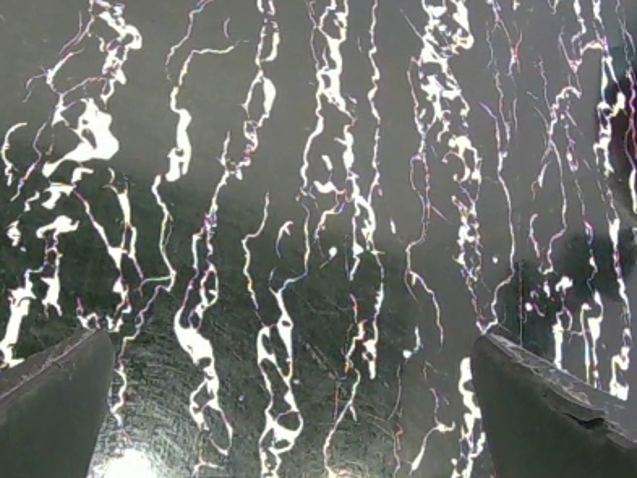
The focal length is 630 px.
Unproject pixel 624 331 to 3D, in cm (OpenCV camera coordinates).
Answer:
(27.9, 8.5, 58.0)

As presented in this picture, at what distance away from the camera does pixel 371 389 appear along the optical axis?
16.84 inches

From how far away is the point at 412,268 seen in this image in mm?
477

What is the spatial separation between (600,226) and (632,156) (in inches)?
4.40

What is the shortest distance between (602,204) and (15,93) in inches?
20.44

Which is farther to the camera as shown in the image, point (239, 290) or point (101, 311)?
point (239, 290)

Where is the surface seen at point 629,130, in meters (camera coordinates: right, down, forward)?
(0.328, -0.114, 0.679)

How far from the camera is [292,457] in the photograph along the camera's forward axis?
0.385 m

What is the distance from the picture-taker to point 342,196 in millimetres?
464

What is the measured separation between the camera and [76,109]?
1.255 feet

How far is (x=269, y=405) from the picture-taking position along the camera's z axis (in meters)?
0.388

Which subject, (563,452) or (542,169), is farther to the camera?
(542,169)

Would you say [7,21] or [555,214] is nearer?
[7,21]

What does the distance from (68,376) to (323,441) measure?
302 mm

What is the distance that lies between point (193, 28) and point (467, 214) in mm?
257

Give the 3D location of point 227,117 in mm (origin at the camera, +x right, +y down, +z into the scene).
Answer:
(-63, -83, 435)

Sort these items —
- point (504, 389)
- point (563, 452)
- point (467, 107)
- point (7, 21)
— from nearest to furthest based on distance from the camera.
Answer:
point (563, 452), point (504, 389), point (7, 21), point (467, 107)

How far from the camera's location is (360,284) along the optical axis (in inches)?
17.66

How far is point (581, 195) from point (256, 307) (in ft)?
1.184

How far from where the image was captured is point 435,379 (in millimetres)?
457

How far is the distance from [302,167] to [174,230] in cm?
11.0

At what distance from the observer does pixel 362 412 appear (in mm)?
419

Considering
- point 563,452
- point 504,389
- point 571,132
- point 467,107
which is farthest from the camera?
point 571,132
